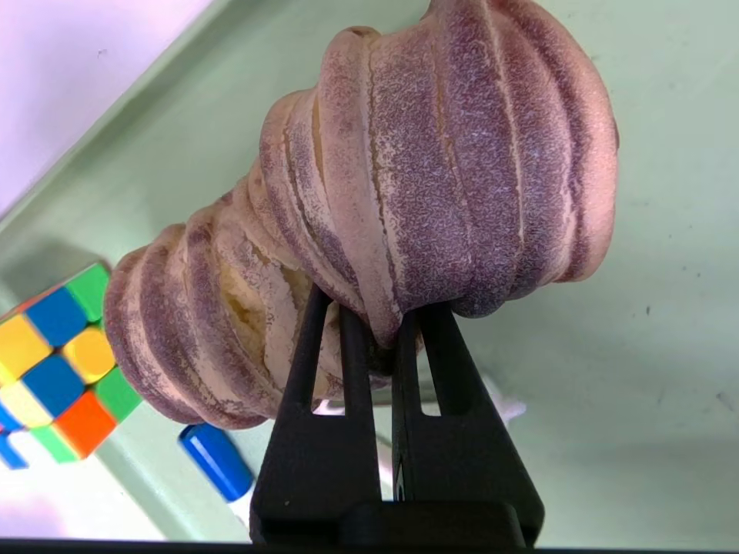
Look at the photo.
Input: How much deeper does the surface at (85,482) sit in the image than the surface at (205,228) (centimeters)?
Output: 19.2 cm
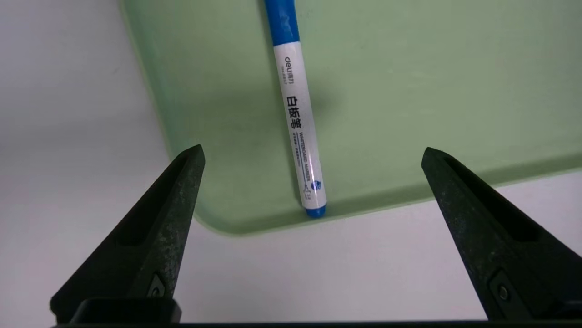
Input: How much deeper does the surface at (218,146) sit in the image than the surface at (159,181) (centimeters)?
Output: 9.0 cm
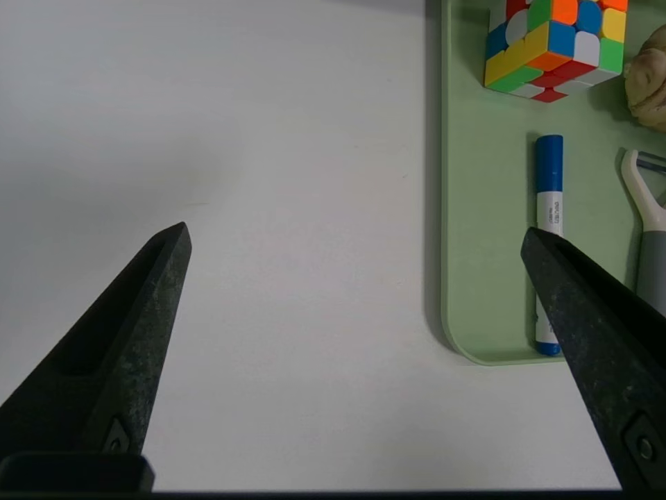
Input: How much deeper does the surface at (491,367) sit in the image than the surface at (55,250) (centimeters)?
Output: 7.5 cm
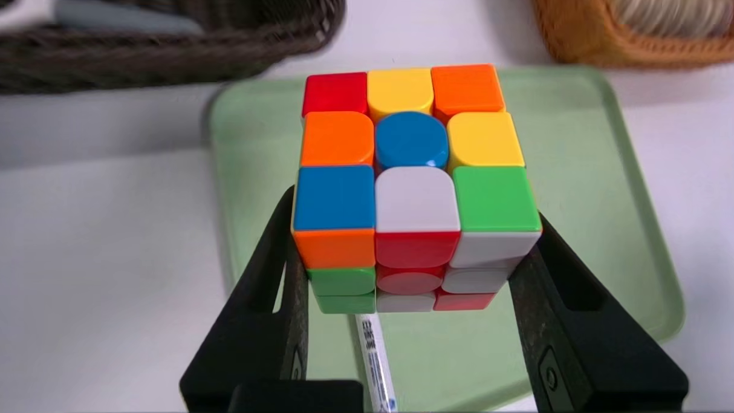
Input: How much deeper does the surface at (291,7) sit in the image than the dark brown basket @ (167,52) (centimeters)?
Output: 7.0 cm
